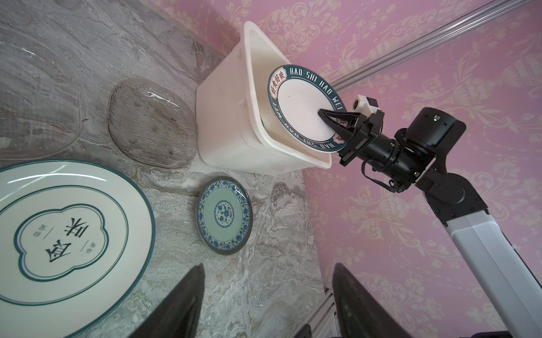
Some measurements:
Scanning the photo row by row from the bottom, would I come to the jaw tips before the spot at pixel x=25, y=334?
no
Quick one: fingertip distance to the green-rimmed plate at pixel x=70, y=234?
about 26.7 cm
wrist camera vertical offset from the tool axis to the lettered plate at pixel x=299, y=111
up by 1.5 cm
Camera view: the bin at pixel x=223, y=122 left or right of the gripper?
left
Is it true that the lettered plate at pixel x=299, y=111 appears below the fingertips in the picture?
no
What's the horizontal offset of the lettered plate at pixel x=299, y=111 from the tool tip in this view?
right by 6.1 cm
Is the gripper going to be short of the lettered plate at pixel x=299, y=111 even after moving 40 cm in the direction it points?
no
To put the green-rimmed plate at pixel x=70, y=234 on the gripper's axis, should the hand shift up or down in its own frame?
down
